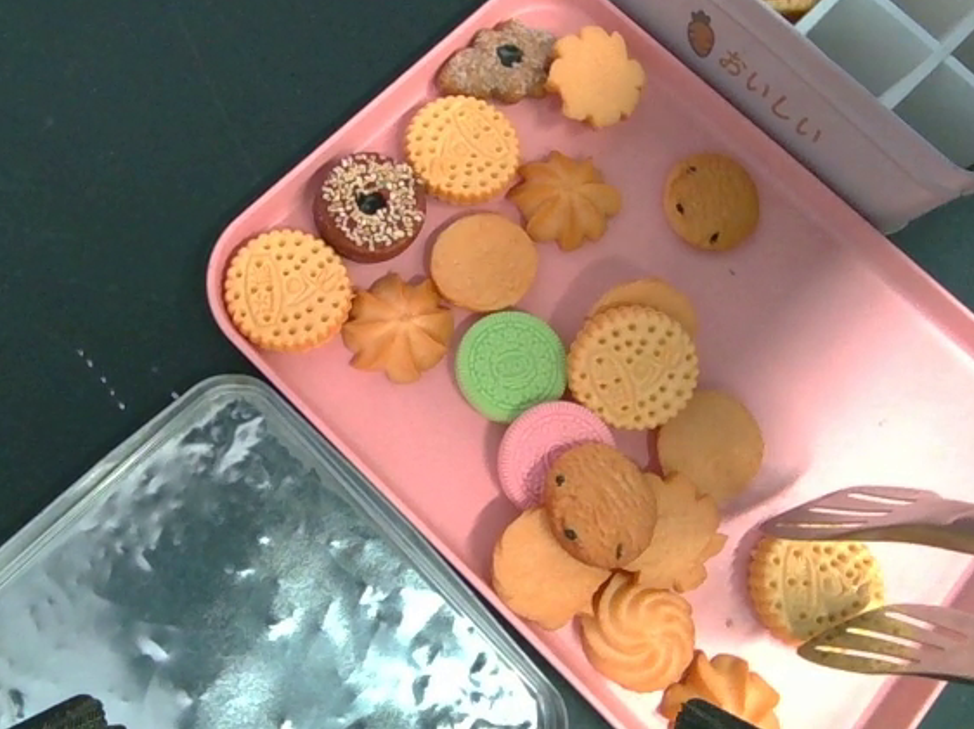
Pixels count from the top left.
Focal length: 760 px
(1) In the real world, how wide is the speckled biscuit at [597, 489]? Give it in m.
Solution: Looks like 0.042 m.
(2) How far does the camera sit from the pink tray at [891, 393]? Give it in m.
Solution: It's 0.303 m away.
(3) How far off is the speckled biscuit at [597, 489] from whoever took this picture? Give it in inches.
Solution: It's about 10.4 in away.
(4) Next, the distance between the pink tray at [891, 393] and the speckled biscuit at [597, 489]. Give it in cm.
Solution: Straight line: 14.0 cm.
